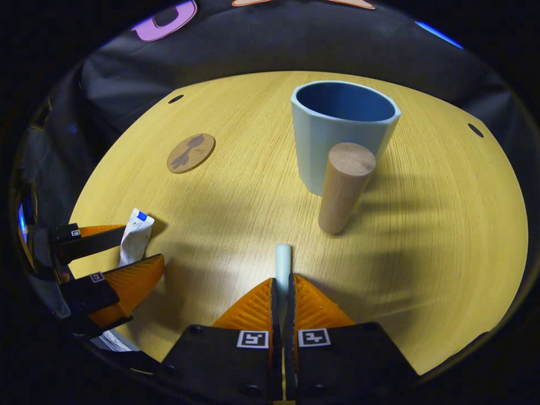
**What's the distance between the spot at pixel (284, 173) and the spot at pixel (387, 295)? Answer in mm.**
179mm

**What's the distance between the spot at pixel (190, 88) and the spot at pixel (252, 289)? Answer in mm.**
688mm

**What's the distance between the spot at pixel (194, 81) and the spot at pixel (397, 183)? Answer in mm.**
710mm

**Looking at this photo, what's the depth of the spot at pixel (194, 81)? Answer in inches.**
18.7in

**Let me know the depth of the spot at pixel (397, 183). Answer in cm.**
16.7cm

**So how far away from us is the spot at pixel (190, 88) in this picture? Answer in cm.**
46.4cm

